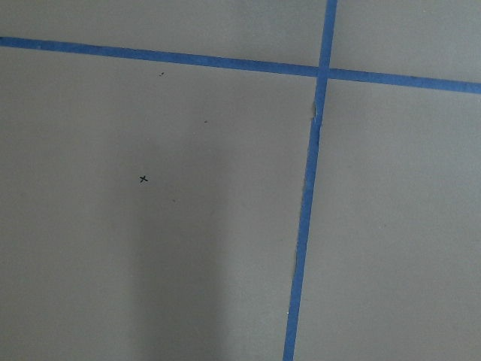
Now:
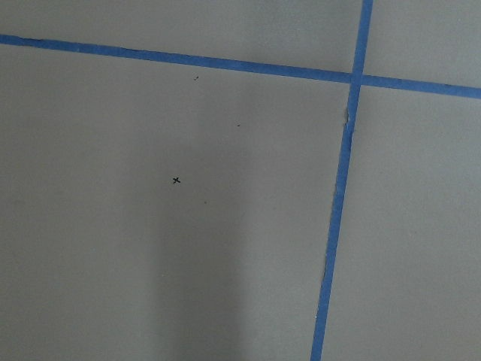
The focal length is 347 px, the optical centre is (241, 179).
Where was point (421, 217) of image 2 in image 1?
[390, 210]
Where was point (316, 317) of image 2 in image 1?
[288, 313]
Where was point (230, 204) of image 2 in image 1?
[199, 201]
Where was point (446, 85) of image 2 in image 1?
[412, 77]
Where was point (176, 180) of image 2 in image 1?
[143, 178]
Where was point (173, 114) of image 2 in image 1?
[138, 111]
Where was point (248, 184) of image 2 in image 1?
[217, 181]
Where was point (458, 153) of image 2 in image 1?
[425, 145]
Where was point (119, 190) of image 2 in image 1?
[85, 190]
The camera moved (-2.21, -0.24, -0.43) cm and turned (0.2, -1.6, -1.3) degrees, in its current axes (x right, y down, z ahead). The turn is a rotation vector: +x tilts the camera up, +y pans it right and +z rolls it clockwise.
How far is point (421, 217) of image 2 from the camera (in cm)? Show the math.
In image 1: (390, 210)
Lens distortion: small
Without the rotation = (390, 210) rotated by (-0.2, 1.6, 1.3) degrees = (401, 215)
Disparity in x = 401 - 421 = -20 px
Pixels from centre = 401 - 241 = 160 px
Depth = (focal length · move right - pixels from centre · move ahead) / disparity = (347 · (-2.21) - 160 · (-0.43)) / (-20) = (-766.87 - (-68.8)) / (-20) = -698.07 / (-20) = 34.9 cm
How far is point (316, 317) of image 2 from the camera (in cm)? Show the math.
In image 1: (288, 313)
Lens distortion: small
Without the rotation = (288, 313) rotated by (-0.2, 1.6, 1.3) degrees = (295, 316)
Disparity in x = 295 - 316 = -21 px
Pixels from centre = 295 - 241 = 54 px
Depth = (focal length · move right - pixels from centre · move ahead) / disparity = (347 · (-2.21) - 54 · (-0.43)) / (-21) = (-766.87 - (-23.22)) / (-21) = -743.65 / (-21) = 35.4 cm
